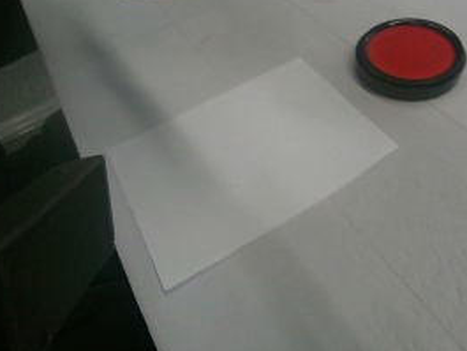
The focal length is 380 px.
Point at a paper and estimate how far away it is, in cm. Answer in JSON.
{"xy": [240, 163], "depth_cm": 22.4}
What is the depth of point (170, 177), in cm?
22.4
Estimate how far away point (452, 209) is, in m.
0.192
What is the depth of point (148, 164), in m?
0.231
